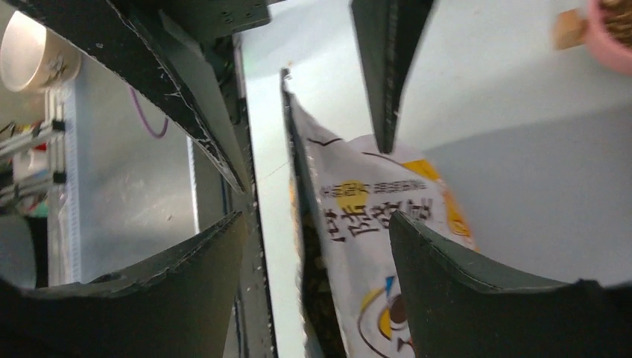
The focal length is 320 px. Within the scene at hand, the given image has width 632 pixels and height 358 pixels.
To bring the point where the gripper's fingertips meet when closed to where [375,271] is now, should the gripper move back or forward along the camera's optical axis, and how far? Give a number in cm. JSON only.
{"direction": "forward", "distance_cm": 5.1}

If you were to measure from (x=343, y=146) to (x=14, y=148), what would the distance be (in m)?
0.971

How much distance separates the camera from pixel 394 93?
5.33 inches

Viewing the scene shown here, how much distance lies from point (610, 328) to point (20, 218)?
1.125 metres

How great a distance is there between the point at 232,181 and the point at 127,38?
2.98 inches

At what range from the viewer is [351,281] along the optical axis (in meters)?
0.193

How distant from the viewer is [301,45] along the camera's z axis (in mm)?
483

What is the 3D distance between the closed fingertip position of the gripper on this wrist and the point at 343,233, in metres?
0.061

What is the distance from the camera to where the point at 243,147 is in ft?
1.690

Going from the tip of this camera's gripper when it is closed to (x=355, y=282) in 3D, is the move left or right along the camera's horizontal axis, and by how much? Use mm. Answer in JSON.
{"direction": "right", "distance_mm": 23}

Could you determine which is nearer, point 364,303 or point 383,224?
point 364,303

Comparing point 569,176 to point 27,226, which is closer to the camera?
point 569,176

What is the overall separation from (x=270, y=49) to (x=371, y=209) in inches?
14.95

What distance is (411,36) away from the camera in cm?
11.8

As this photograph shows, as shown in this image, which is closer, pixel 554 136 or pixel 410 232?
pixel 410 232

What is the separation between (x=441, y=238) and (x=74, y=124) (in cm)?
86.5

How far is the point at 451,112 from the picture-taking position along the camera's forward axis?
1.266 ft

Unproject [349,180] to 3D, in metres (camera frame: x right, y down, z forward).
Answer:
(0.021, 0.000, 0.220)

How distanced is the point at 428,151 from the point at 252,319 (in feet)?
1.156

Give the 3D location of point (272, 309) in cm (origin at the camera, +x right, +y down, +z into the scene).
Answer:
(-6.9, 19.1, 47.5)

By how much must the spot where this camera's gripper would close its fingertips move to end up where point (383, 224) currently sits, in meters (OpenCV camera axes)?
(0.046, 0.013, 0.074)

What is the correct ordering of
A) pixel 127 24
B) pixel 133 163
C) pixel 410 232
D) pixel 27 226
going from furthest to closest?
1. pixel 27 226
2. pixel 133 163
3. pixel 410 232
4. pixel 127 24

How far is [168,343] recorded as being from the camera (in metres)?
0.071

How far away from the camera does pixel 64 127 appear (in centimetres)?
73.0

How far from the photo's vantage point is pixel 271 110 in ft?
1.631

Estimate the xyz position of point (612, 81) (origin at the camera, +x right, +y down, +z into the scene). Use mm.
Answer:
(300, -100, 323)

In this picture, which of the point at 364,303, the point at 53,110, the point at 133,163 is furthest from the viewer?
the point at 53,110
